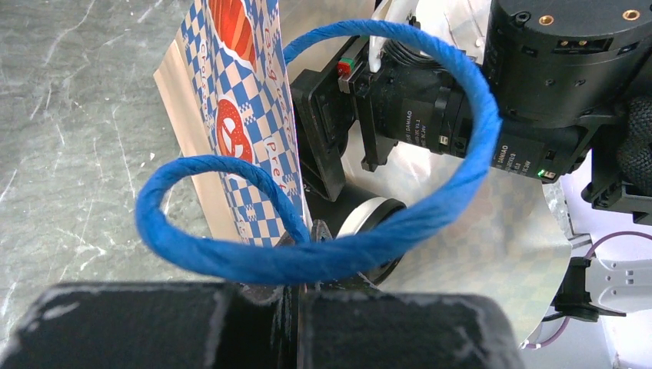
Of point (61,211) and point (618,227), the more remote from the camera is point (618,227).
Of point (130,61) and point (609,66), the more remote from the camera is point (130,61).
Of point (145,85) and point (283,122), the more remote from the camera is point (145,85).
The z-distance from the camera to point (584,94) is 0.137 metres.
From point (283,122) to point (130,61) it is 0.321 metres.
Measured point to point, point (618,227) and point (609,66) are 0.782 metres apart.
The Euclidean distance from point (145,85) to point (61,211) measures 0.152 metres.
